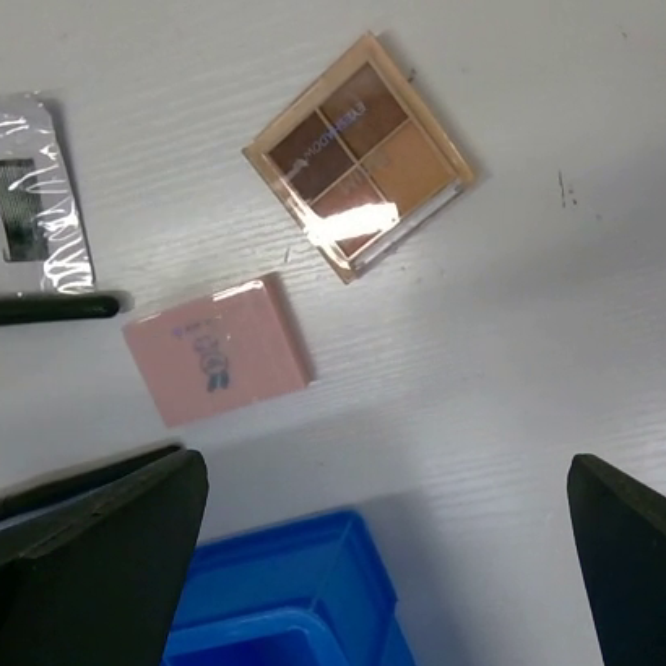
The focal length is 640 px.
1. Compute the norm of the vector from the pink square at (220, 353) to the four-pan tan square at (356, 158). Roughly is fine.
approx. 10 centimetres
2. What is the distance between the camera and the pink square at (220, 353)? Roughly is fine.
approx. 28 centimetres
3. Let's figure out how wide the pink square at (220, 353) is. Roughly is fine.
approx. 5 centimetres
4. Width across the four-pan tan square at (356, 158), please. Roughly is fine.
approx. 7 centimetres
